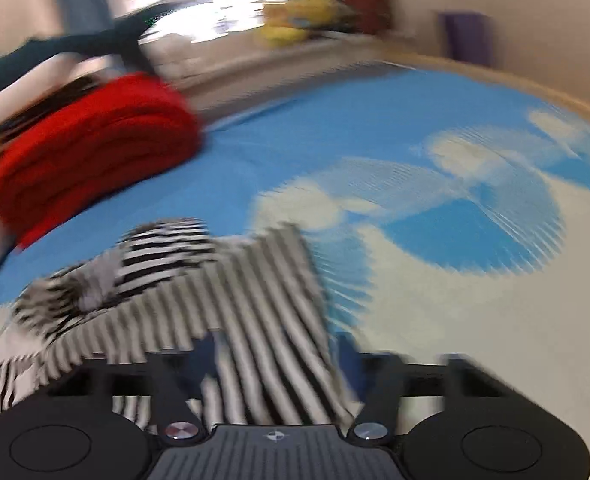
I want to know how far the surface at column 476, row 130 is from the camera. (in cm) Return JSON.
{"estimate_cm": 54.7}
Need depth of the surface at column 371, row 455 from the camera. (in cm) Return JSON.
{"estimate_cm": 4.8}
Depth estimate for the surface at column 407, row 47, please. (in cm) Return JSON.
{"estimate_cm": 121.2}
